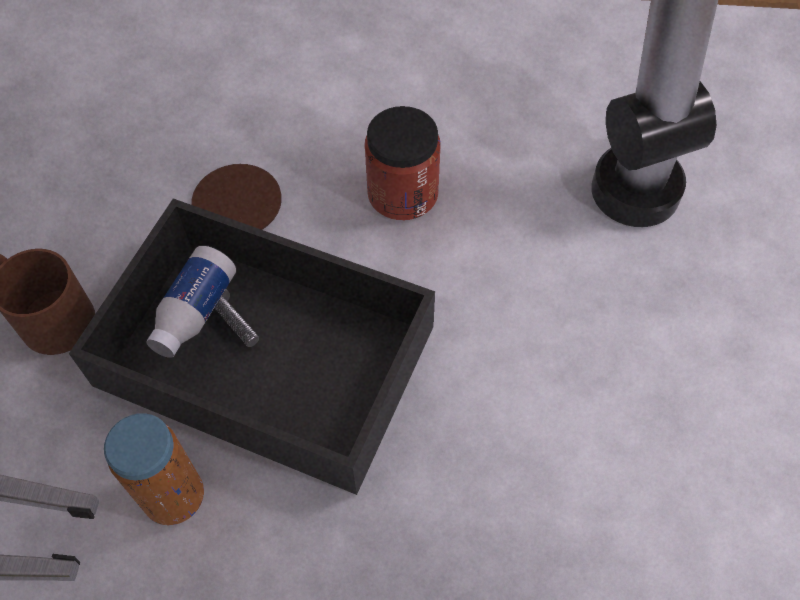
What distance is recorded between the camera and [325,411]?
0.93 meters

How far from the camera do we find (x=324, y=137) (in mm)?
1108

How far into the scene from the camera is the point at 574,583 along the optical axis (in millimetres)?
841

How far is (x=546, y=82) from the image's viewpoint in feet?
3.77

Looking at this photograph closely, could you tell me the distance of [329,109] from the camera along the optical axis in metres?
1.13

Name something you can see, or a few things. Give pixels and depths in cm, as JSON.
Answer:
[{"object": "mug", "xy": [38, 290], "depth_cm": 98.4}, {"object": "jar", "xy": [154, 468], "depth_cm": 75.4}]

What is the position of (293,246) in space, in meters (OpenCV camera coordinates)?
(-0.109, -0.055, 0.940)

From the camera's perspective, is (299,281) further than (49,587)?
Yes

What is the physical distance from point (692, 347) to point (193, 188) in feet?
1.93

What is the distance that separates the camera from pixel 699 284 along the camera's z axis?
1.00 metres

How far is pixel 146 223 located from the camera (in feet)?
3.43

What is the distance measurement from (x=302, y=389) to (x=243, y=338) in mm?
81

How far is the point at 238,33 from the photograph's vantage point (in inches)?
47.14

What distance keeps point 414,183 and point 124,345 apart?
352 millimetres

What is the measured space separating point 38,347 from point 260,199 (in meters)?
0.29

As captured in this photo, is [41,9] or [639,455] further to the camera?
[41,9]

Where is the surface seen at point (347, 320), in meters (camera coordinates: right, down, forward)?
(-0.056, 0.022, 0.978)

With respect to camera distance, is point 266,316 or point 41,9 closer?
point 266,316
